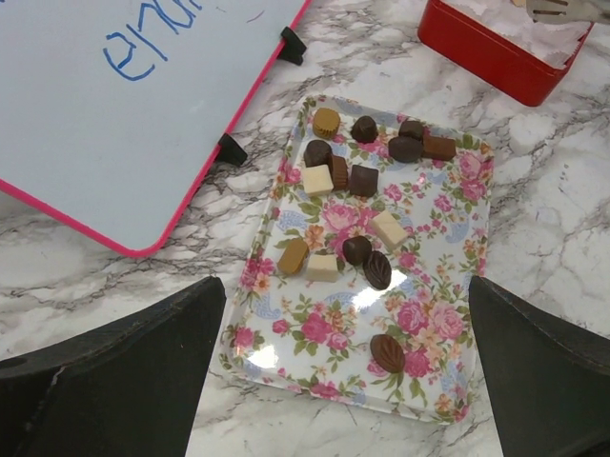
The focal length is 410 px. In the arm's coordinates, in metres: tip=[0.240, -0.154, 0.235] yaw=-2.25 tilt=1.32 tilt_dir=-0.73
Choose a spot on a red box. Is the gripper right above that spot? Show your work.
Red box: at (491, 57)
Going straight down, the gripper lands at: (311, 366)
Gap right in the image ≈ 0.192 m
Gap up in the image ≈ 0.345 m
Image right, in the arm's axes = (cos(yaw), sin(yaw)) = (cos(-2.25), sin(-2.25)) = (-0.628, -0.778)
Image up, in the arm's axes = (-sin(yaw), cos(yaw)) = (0.778, -0.628)
Move = gap right × image right + gap up × image up = 0.192 × (-0.628, -0.778) + 0.345 × (0.778, -0.628) = (0.148, -0.366) m
Goal = tip + move = (0.240, -0.154) + (0.148, -0.366) = (0.388, -0.520) m
Distance to move = √(0.148² + (-0.366)²) = 0.395 m
Lined up (within 0.02 m)? 0.395 ≥ 0.02, so no
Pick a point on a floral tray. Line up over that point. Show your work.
Floral tray: at (434, 314)
Going straight down, the gripper lands at: (311, 366)
Gap right in the image ≈ 0.111 m
Gap up in the image ≈ 0.047 m
Image right, in the arm's axes = (cos(yaw), sin(yaw)) = (cos(-2.25), sin(-2.25)) = (-0.628, -0.778)
Image up, in the arm's axes = (-sin(yaw), cos(yaw)) = (0.778, -0.628)
Move = gap right × image right + gap up × image up = 0.111 × (-0.628, -0.778) + 0.047 × (0.778, -0.628) = (-0.033, -0.116) m
Goal = tip + move = (0.240, -0.154) + (-0.033, -0.116) = (0.207, -0.270) m
Distance to move = √((-0.033)² + (-0.116)²) = 0.121 m
Lined up before moving (within 0.02 m)? 0.121 ≥ 0.02, so no
